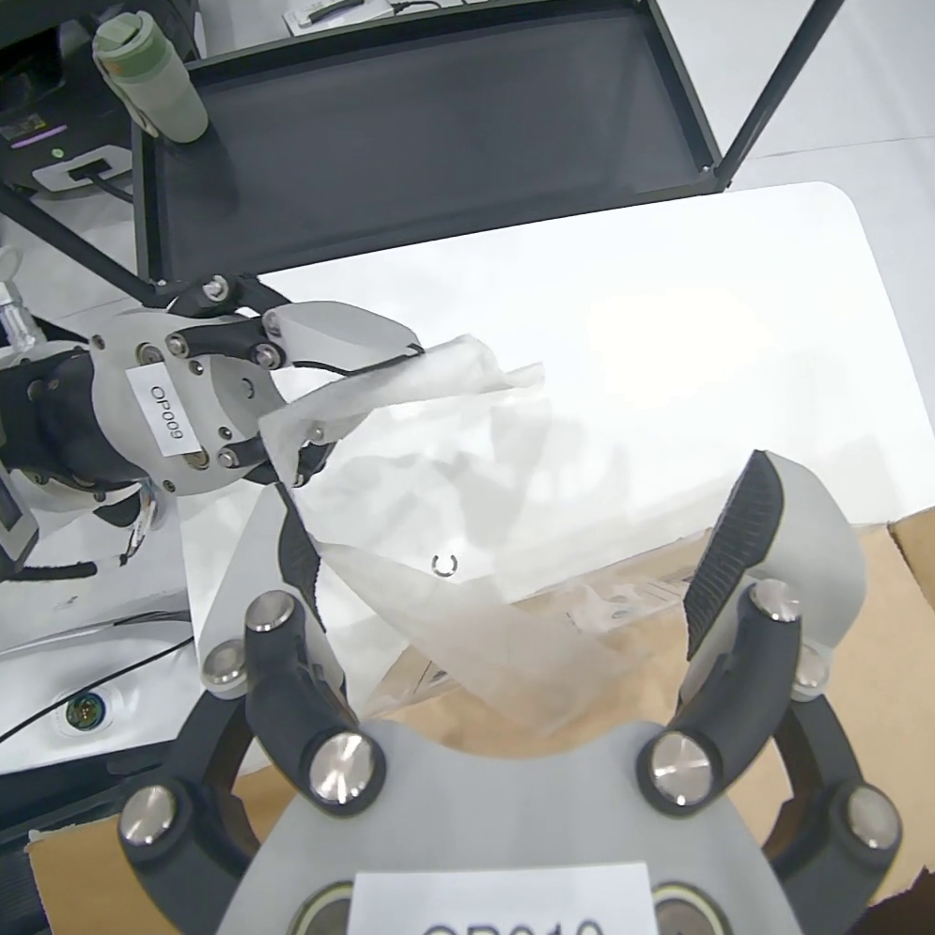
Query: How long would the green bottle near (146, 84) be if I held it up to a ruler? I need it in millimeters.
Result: about 154 mm
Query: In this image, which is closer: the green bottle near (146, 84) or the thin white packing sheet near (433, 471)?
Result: the thin white packing sheet
